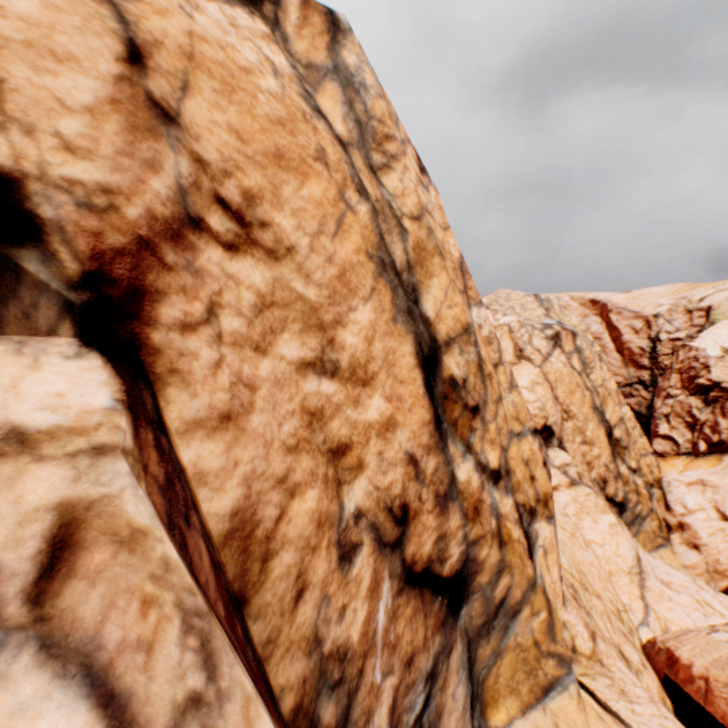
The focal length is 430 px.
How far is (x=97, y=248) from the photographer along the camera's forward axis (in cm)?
357

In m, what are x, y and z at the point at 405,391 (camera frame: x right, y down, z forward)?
(0.69, 0.48, 7.28)

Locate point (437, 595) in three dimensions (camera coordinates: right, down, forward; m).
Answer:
(1.29, 4.10, 7.45)

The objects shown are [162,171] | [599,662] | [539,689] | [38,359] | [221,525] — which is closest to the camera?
[38,359]

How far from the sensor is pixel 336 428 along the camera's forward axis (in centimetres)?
590

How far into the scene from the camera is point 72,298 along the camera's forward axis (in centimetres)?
330

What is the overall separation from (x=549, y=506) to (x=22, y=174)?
38.1ft

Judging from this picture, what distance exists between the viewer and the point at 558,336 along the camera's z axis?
3010cm

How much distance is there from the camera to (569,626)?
13.2 metres

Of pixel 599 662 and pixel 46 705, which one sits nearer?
pixel 46 705

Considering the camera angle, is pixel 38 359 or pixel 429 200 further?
pixel 429 200

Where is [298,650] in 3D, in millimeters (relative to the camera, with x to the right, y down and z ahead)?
(-730, 3194, 4625)

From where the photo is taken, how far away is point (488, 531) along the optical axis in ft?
28.3

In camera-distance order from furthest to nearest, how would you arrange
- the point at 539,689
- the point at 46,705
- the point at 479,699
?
the point at 539,689, the point at 479,699, the point at 46,705

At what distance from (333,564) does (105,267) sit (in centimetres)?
417

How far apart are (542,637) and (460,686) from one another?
8.79 feet

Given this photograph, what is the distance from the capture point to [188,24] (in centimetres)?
527

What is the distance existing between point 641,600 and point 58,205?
25.2m

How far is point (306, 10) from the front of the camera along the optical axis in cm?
757

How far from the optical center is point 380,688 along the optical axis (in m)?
5.74

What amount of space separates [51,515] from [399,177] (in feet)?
26.5

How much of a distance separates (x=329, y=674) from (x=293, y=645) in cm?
84
